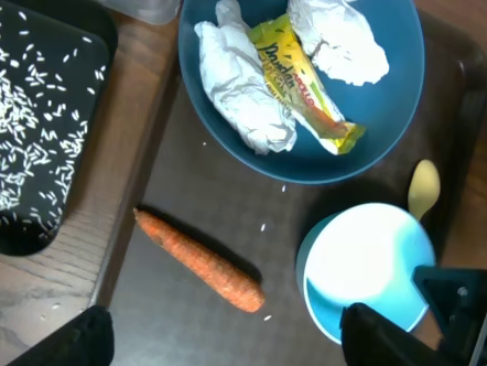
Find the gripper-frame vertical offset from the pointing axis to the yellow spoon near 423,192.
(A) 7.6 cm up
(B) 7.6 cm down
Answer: B
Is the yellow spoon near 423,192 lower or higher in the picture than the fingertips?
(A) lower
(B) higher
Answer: B
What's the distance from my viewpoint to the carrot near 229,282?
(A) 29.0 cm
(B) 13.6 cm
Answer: A
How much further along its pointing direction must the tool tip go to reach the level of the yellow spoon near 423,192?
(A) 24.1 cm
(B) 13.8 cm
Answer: A
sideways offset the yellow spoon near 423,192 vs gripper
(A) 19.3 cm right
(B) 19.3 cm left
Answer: A
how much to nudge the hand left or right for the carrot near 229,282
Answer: 0.5 cm right
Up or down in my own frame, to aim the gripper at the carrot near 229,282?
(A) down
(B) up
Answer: A
